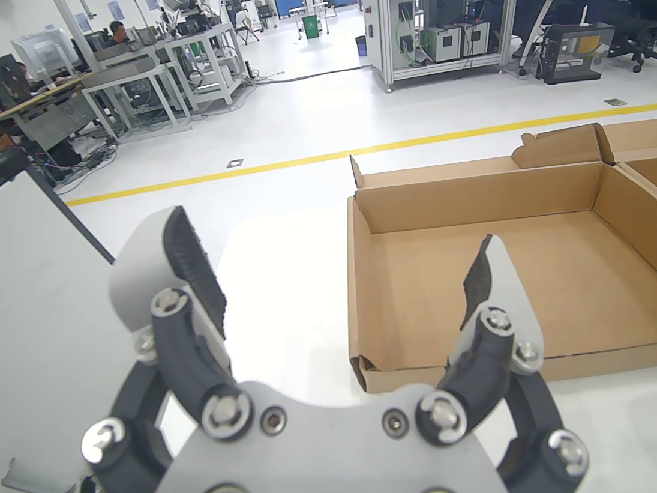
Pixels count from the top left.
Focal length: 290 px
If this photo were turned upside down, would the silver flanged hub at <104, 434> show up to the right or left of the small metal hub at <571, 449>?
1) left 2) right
2)
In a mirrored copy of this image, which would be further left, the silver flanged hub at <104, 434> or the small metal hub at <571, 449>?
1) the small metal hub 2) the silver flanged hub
1)
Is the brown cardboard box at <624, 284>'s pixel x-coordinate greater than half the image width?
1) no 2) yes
2)
